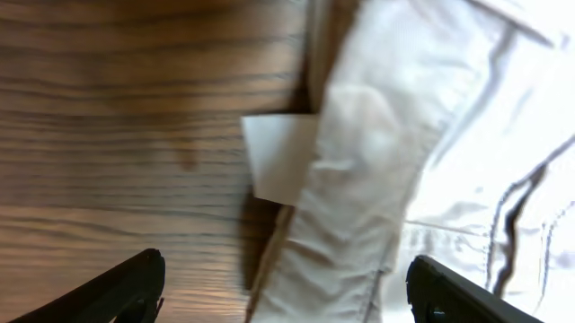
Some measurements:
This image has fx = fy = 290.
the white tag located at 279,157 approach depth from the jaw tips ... 3.6 centimeters.
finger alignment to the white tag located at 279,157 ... 0.3 centimeters left; 2.2 centimeters up.
